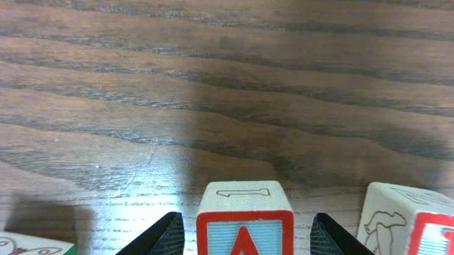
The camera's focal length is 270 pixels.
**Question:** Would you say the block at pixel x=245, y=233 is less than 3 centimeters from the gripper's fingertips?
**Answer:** Yes

